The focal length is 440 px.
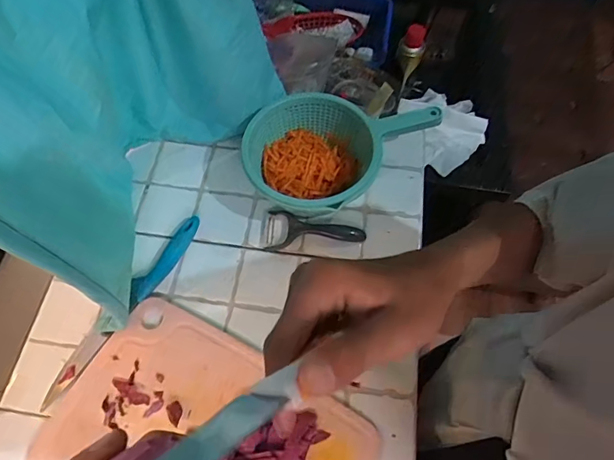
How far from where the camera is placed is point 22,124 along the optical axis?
0.324m

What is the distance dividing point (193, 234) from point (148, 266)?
7.4 cm

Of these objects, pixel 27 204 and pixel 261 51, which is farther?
pixel 261 51

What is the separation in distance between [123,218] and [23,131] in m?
0.228

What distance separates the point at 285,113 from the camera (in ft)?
2.128

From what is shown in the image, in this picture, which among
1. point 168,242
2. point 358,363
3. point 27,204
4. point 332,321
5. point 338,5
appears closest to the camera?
point 358,363

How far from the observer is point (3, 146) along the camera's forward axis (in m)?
0.311

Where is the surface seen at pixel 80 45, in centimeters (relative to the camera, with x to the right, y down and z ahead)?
(-19.5, -15.9, 38.2)

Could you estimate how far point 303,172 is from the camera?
634 millimetres

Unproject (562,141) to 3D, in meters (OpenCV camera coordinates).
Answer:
(0.883, -0.306, 1.532)

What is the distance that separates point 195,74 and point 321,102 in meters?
0.178

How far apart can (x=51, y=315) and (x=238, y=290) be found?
246 mm

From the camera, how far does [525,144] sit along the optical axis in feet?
4.583

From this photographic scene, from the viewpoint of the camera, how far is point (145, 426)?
1.689 ft

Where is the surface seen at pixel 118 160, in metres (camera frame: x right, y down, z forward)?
(-0.220, -0.081, 0.516)

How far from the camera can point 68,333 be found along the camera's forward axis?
576mm

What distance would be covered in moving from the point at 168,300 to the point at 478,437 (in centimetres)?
40.8

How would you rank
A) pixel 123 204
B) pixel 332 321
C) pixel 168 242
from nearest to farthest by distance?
pixel 332 321
pixel 123 204
pixel 168 242

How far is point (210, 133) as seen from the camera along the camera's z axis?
0.695 meters

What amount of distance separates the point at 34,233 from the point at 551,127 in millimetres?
1616

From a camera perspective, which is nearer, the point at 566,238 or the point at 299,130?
the point at 566,238

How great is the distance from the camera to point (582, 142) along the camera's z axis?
5.201 ft

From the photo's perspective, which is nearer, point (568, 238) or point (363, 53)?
point (568, 238)
